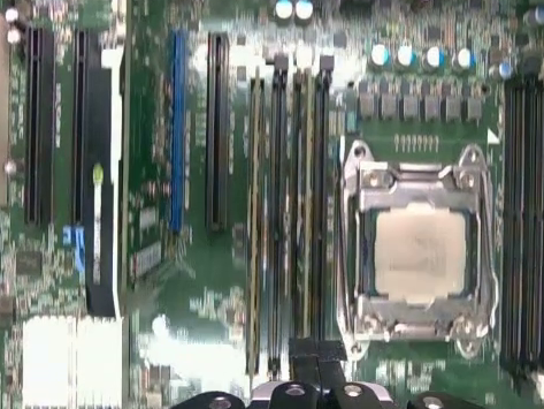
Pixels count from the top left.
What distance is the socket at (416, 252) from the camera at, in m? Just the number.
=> 0.212
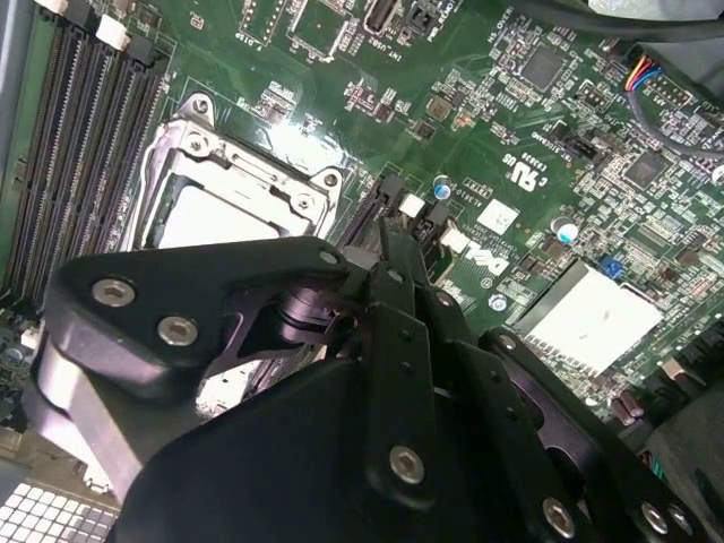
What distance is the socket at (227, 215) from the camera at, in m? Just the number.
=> 0.182
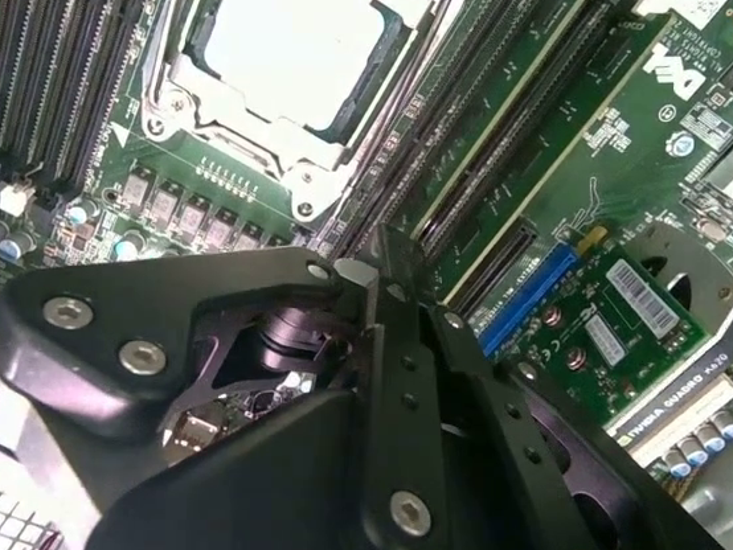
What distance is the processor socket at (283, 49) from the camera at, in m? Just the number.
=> 0.153
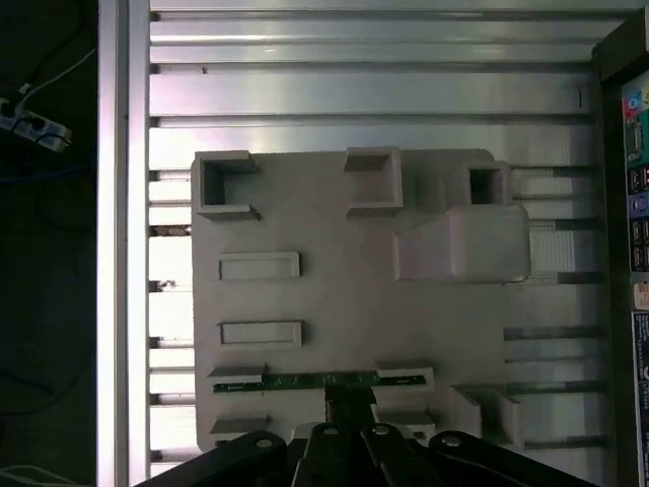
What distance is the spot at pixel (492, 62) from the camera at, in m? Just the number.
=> 0.298
